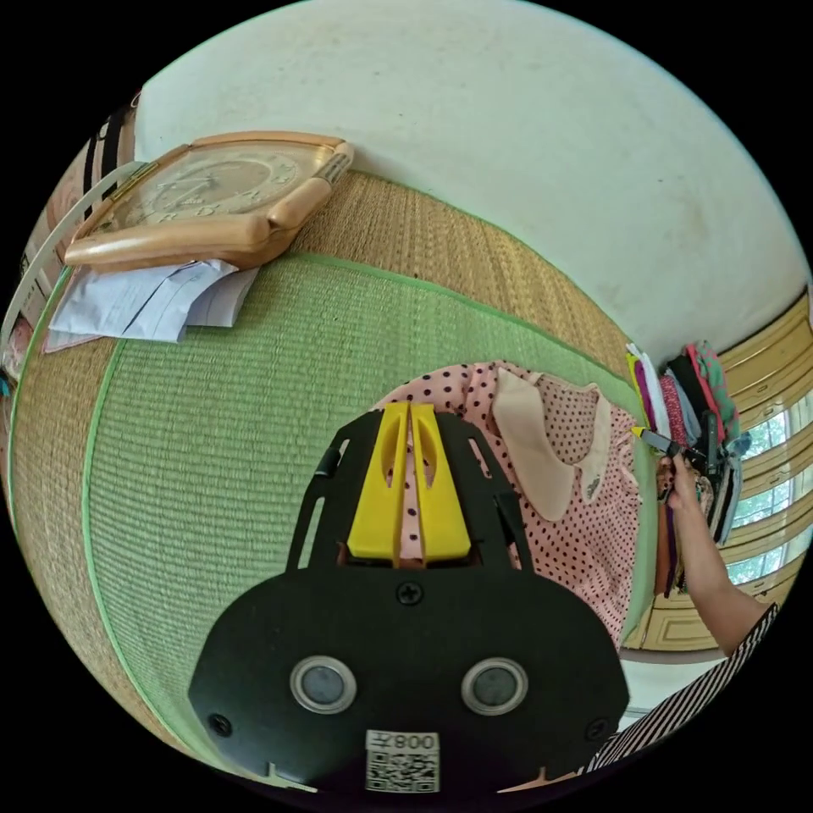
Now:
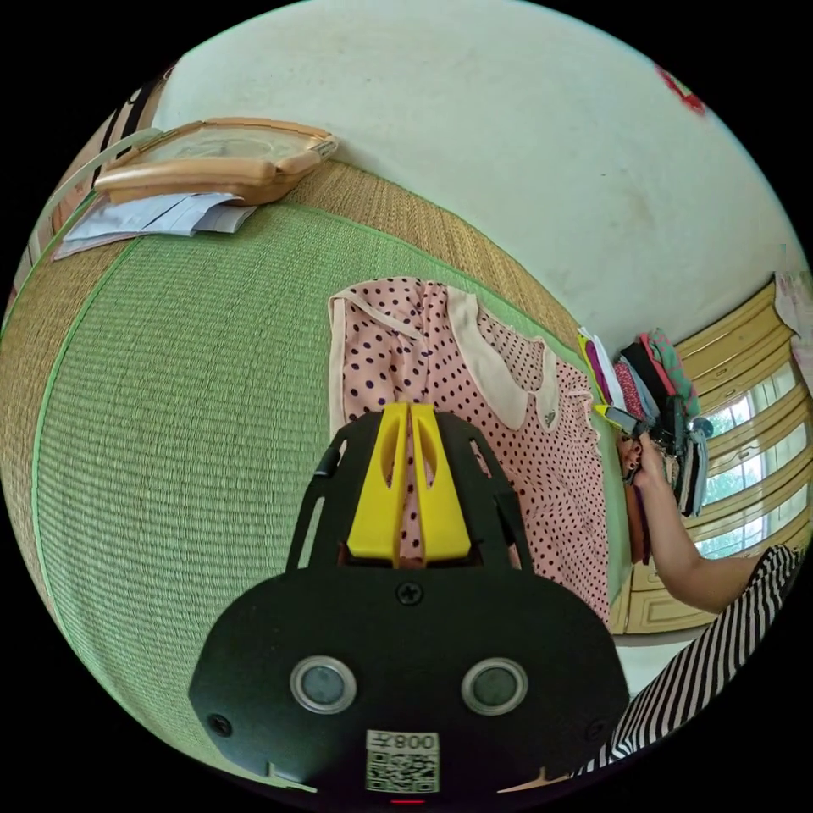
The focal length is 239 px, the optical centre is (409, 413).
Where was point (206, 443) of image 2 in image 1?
hidden
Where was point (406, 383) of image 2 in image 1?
hidden
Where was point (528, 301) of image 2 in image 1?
[580, 332]
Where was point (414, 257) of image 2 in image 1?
[460, 312]
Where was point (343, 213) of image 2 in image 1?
[369, 258]
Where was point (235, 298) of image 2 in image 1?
[255, 431]
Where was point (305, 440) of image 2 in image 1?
hidden
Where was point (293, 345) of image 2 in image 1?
hidden
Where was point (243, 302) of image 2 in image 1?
[265, 436]
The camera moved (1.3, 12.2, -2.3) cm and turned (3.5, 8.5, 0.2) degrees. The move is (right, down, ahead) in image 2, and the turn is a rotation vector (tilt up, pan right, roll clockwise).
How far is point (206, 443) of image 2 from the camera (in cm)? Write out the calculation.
Same point in image 1: hidden, so can't triangulate
Depth ≈ 12.4 cm
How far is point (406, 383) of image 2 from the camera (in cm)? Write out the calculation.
Same point in image 1: hidden, so can't triangulate
Depth ≈ 21.9 cm
